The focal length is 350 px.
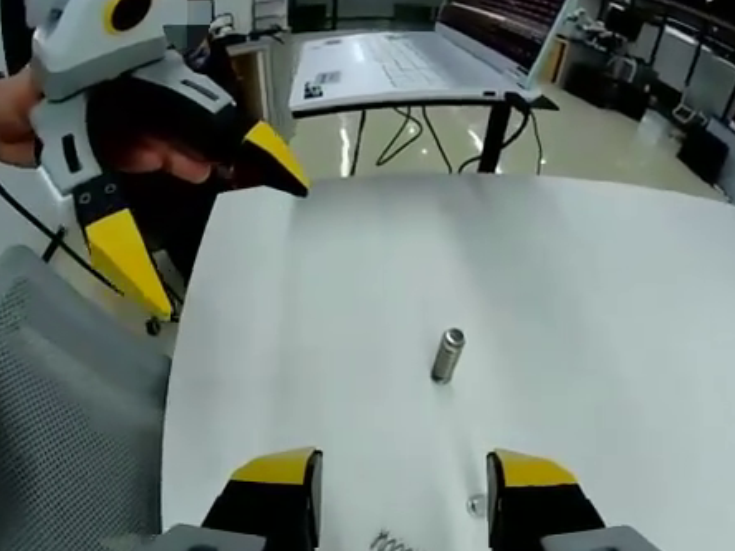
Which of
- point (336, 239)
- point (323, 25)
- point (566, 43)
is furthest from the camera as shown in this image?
point (323, 25)

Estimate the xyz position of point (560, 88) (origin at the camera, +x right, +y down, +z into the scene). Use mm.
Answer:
(2443, -2529, 3620)

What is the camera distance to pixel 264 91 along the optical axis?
1720 mm

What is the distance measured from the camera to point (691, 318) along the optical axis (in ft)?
0.946

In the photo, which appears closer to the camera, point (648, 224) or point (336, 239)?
point (336, 239)

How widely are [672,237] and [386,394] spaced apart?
514 millimetres

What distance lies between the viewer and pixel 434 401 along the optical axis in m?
0.243

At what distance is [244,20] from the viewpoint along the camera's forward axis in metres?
3.835

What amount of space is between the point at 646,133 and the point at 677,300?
450.9 cm

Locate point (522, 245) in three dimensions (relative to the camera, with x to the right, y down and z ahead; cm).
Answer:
(17.1, -3.5, 36.2)

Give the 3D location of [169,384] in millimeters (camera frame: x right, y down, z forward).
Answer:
(-168, 87, 251)

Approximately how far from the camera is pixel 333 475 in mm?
206

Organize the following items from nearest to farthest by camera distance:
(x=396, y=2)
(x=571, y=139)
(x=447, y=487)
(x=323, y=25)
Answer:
(x=447, y=487)
(x=571, y=139)
(x=396, y=2)
(x=323, y=25)

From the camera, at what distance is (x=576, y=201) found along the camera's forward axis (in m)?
0.435

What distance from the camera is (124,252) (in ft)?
0.356

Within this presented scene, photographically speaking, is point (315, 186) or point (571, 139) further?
point (571, 139)

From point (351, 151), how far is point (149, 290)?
212.4 centimetres

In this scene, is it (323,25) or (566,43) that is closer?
(566,43)

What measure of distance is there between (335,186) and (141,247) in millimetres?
342

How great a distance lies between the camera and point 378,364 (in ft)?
0.872

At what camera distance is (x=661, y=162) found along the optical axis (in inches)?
97.50

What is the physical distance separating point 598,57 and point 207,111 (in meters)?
5.095

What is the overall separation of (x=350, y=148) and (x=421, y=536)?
2184 mm
